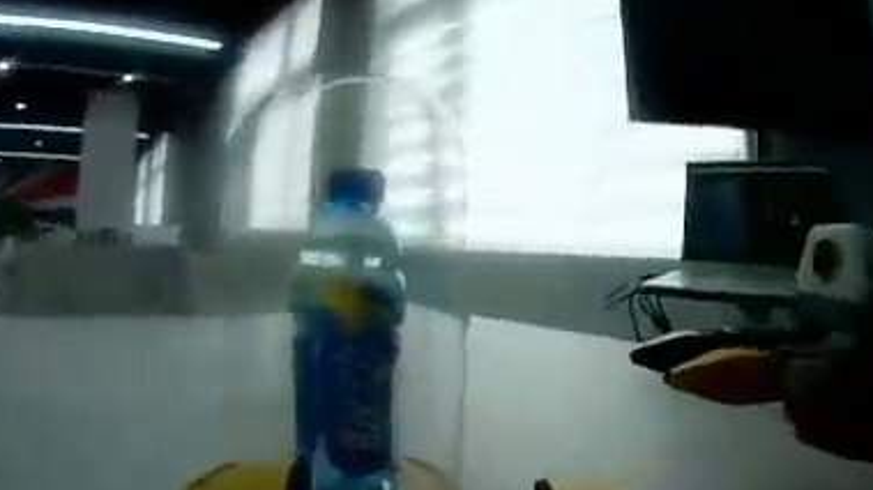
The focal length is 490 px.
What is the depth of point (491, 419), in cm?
50.3
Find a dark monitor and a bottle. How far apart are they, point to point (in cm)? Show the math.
Dark monitor: pixel (740, 47), depth ≈ 79.4 cm
Bottle: pixel (346, 297), depth ≈ 27.3 cm
Gap in the image plane ≈ 81.4 cm
Depth gap = 79.4 - 27.3 = 52.1 cm
Straight-line distance = √(gap in the image plane² + depth gap²) = √(81.4² + 52.1²) = 96.6 cm
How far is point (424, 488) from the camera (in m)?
0.31
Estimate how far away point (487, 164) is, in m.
1.87
